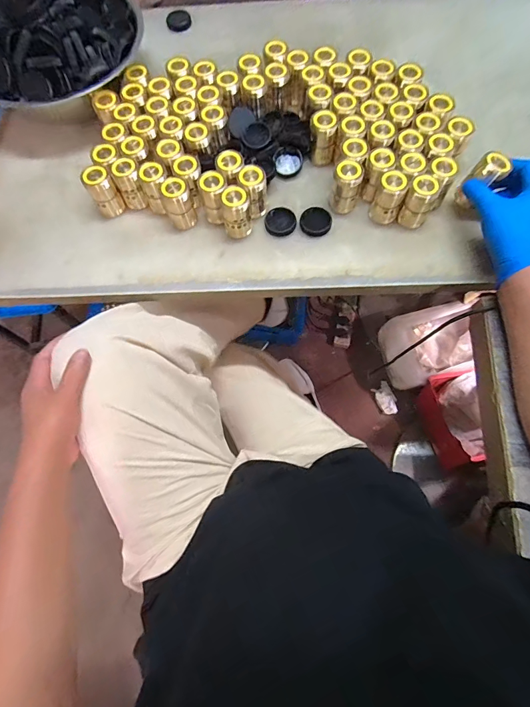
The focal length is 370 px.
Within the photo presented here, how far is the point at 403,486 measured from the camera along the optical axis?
48.0 centimetres

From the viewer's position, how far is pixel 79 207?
55.4 cm

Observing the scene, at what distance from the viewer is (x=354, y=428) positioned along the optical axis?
3.773 ft

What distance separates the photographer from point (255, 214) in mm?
532

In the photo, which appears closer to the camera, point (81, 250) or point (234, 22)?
point (81, 250)

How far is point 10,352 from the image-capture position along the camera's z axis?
4.519 feet

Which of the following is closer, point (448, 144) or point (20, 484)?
point (20, 484)

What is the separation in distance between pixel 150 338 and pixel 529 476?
476 millimetres

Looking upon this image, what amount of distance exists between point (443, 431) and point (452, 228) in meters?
0.695

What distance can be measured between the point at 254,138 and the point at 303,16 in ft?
0.995

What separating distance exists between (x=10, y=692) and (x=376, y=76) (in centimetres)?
80.4

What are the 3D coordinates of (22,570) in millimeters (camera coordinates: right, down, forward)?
(-211, 189, 322)

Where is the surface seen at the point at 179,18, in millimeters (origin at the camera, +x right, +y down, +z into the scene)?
(-154, -604, 668)

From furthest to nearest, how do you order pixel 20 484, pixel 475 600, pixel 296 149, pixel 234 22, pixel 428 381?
1. pixel 428 381
2. pixel 234 22
3. pixel 296 149
4. pixel 475 600
5. pixel 20 484

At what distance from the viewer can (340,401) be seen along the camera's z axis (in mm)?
1187

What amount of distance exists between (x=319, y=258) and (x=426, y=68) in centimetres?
44.4

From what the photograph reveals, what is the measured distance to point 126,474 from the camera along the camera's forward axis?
0.435 metres

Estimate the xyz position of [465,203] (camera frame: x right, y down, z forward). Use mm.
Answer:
(272, -204, 502)

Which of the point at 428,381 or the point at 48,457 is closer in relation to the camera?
the point at 48,457

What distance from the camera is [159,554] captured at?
1.425 feet

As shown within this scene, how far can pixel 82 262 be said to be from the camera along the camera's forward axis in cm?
52.8

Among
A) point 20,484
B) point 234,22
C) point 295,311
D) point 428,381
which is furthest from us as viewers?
point 295,311

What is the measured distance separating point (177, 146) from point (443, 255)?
15.61 inches
